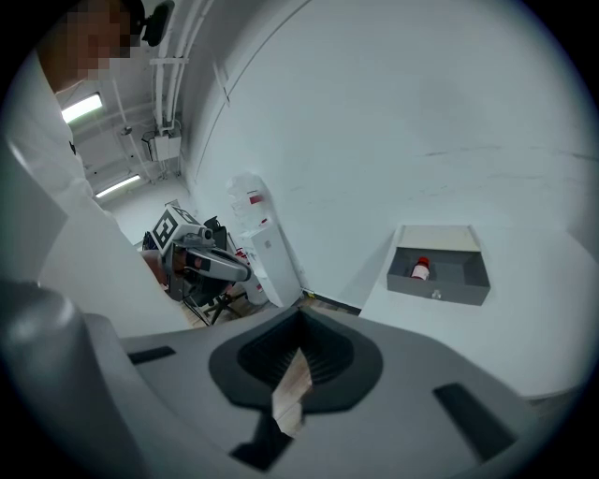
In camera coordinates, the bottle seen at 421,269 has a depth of 26.4 centimetres.
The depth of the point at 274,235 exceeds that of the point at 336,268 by 18.2 centimetres.
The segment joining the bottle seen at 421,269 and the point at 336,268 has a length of 69.1 centimetres.
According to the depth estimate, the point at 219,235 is 130.3 centimetres from the camera.
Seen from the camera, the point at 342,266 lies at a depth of 90.1 centimetres.
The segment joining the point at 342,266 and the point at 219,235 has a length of 117.4 centimetres.
